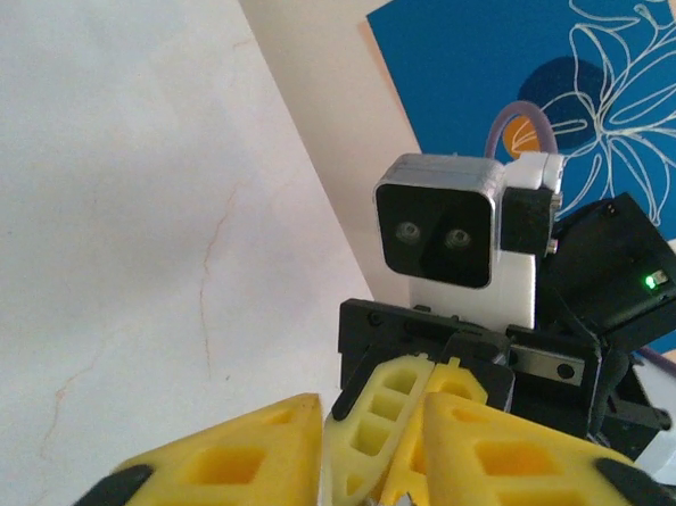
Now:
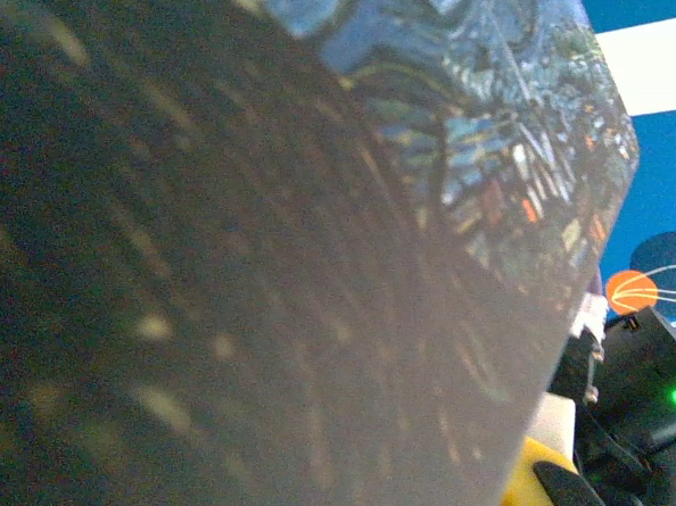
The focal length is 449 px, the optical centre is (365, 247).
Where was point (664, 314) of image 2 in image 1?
[563, 147]
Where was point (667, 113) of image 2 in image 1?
out of view
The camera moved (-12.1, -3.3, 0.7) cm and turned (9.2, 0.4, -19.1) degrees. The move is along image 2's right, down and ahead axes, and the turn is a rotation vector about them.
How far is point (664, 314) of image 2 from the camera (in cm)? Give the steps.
In image 1: (563, 147)
Lens distortion: small
Corrected for the turn = (563, 147) rotated by (-9.2, -0.4, 19.1) degrees = (567, 288)
Parallax in x = 567 − 664 = -97 px
Pixels from centre = 567 − 365 = 202 px
Depth = (focal length × move right − pixels from centre × move ahead) ÷ parallax = (449 × (-12.1) − 202 × 0.7) ÷ (-97) = (-5432.9 − 141.4) ÷ (-97) = -5574.3 ÷ (-97) = 57.5 cm
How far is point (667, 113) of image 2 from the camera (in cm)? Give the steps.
In image 1: out of view, so can't triangulate
Depth by eye ≈ 55.3 cm
